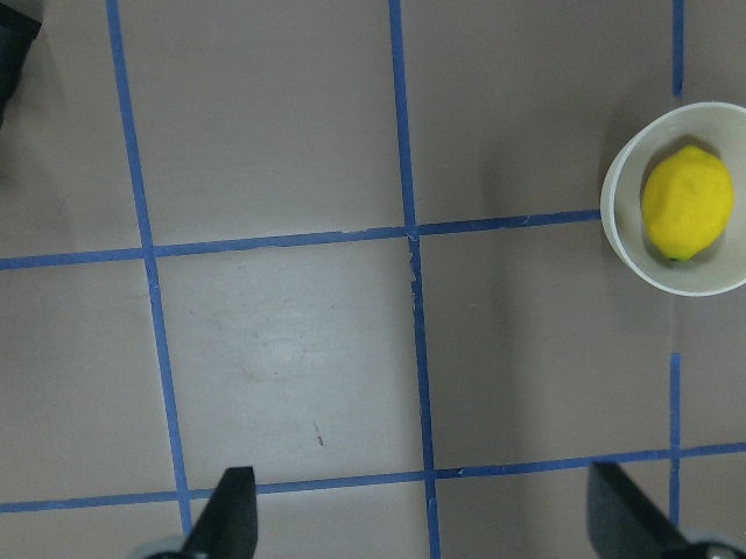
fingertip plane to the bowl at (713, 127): 11.9 inches.
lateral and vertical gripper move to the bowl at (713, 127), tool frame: Right 10.3 inches, up 6.0 inches.
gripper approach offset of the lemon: 11.2 inches.
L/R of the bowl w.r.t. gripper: Right.
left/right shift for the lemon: Right 9.2 inches.
